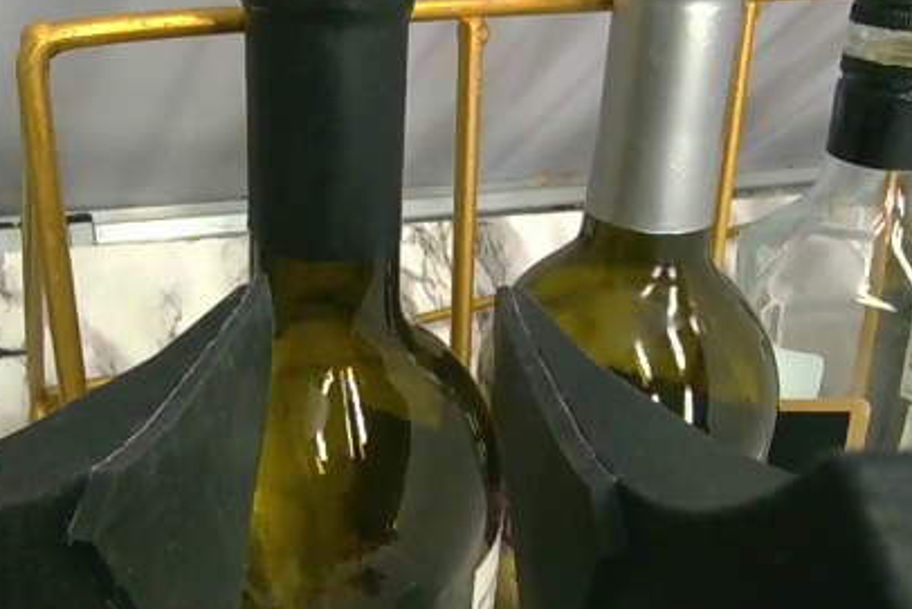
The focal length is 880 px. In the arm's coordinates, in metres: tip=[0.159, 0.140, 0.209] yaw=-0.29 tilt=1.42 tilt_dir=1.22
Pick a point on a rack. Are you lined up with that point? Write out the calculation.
Rack: at (48, 277)
Going straight down, the gripper lands at: (383, 309)
Gap right in the picture: about -0.054 m
Gap up in the picture: about 0.006 m
Picture right, in the arm's axes = (cos(yaw), sin(yaw)) = (cos(-0.29), sin(-0.29)) = (0.958, -0.286)
Picture up, in the arm's axes = (-sin(yaw), cos(yaw)) = (0.286, 0.958)
Move = gap right * picture right + gap up * picture up = -0.054 * (0.958, -0.286) + 0.006 * (0.286, 0.958) = (-0.050, 0.021) m
Target = tip + move = (0.159, 0.140) + (-0.050, 0.021) = (0.109, 0.161) m
Distance to move = sqrt((-0.050)^2 + 0.021^2) = 0.054 m
Lined up (within 0.02 m)? 0.054 >= 0.02, so no
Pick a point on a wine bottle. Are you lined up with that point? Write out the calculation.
Wine bottle: at (868, 293)
Going straight down, the gripper lands at: (383, 309)
Gap right in the picture: about 0.147 m
Gap up in the picture: about 0.039 m
Picture right, in the arm's axes = (cos(yaw), sin(yaw)) = (cos(-0.29), sin(-0.29)) = (0.958, -0.286)
Picture up, in the arm's axes = (-sin(yaw), cos(yaw)) = (0.286, 0.958)
Move = gap right * picture right + gap up * picture up = 0.147 * (0.958, -0.286) + 0.039 * (0.286, 0.958) = (0.152, -0.005) m
Target = tip + move = (0.159, 0.140) + (0.152, -0.005) = (0.311, 0.135) m
Distance to move = sqrt(0.152^2 + (-0.005)^2) = 0.152 m
Lined up (within 0.02 m)? 0.152 >= 0.02, so no
